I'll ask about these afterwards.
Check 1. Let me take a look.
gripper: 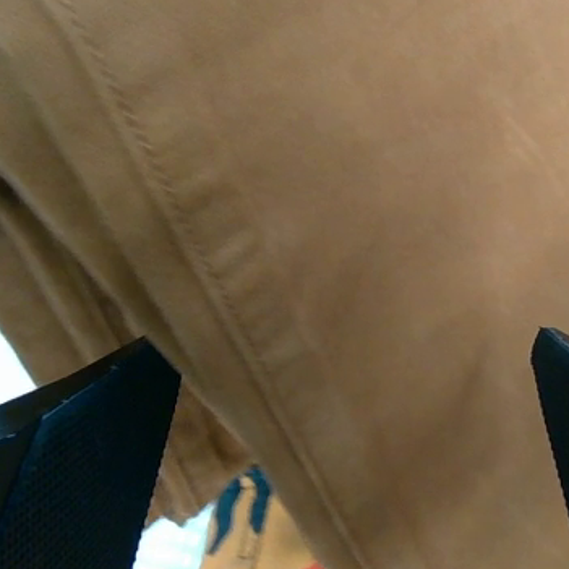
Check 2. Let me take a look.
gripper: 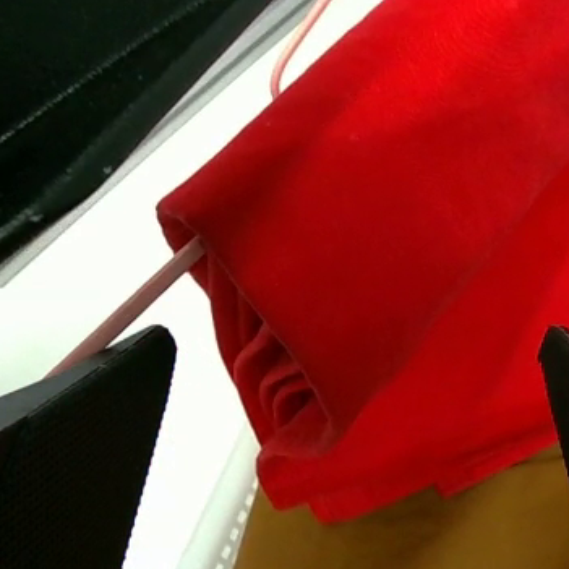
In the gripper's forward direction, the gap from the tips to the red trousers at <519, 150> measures 6.7 cm.
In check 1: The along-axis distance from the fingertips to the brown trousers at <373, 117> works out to 2.9 cm.
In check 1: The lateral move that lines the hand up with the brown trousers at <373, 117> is 0.3 cm to the right.
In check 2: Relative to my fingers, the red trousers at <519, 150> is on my right.
